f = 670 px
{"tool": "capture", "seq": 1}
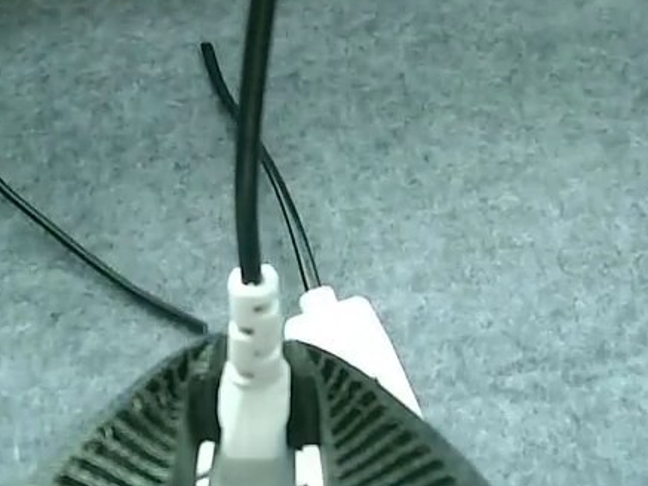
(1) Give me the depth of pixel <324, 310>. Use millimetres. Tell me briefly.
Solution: Estimated at 205 mm.
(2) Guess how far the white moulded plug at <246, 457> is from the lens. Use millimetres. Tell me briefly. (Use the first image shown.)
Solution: Estimated at 109 mm.
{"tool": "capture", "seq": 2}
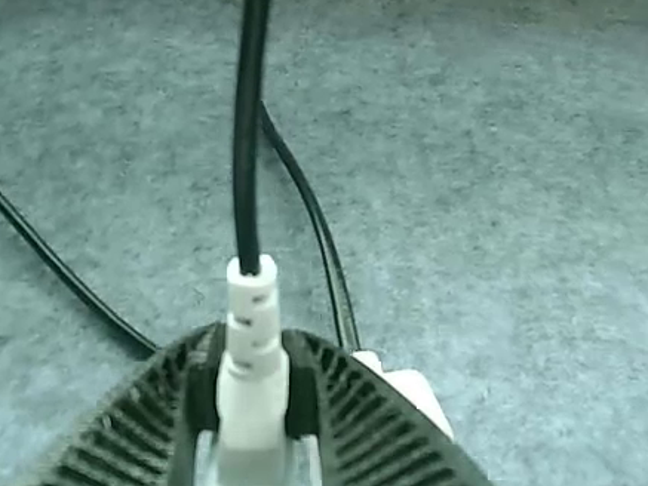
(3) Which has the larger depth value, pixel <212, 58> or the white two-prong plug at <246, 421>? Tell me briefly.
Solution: Pixel <212, 58> lies farther out.
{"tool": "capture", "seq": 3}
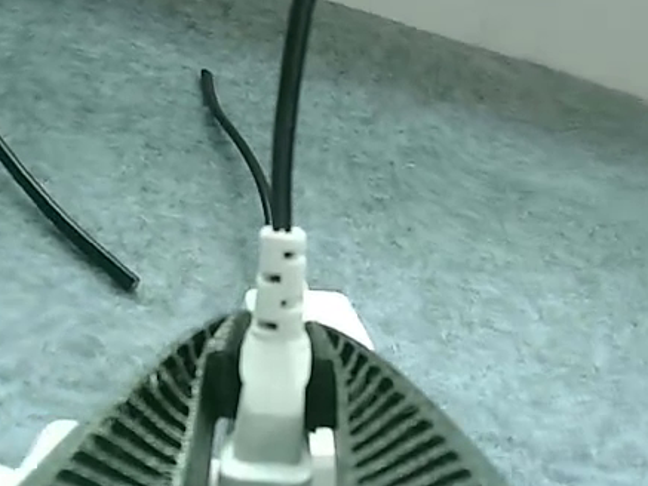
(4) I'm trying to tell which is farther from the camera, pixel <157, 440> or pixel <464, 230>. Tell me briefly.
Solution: It would be pixel <464, 230>.
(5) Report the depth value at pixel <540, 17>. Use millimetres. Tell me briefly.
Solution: About 417 mm from the camera.
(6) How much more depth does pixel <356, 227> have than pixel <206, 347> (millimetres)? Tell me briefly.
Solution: Pixel <356, 227> is 125 mm farther back.
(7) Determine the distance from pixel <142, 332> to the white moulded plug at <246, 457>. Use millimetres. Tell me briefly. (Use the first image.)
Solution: Straight line: 118 mm.
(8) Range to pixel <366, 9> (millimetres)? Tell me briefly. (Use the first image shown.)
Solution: Approximately 290 mm.
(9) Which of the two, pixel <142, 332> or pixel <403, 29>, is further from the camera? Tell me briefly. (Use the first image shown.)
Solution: Pixel <403, 29> lies farther out.
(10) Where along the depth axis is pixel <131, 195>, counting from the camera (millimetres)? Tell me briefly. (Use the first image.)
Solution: Pixel <131, 195> sits about 243 mm away.
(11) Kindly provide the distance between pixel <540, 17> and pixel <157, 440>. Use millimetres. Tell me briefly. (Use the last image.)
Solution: The distance is about 401 mm.
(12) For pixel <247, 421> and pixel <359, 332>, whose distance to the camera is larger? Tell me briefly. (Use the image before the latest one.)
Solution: I'd go with pixel <359, 332>.
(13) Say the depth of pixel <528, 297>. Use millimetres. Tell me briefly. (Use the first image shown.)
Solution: It's about 226 mm away.
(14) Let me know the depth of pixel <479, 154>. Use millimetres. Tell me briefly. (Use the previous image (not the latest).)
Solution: Maybe 230 mm.
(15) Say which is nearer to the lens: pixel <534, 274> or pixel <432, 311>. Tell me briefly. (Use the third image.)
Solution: Going with pixel <432, 311>.
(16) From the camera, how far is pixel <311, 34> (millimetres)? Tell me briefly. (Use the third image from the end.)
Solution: Somewhere near 282 mm.
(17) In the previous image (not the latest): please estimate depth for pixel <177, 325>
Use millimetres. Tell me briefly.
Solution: It's about 173 mm away.
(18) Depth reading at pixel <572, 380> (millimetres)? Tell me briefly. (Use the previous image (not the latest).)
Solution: The depth is 179 mm.
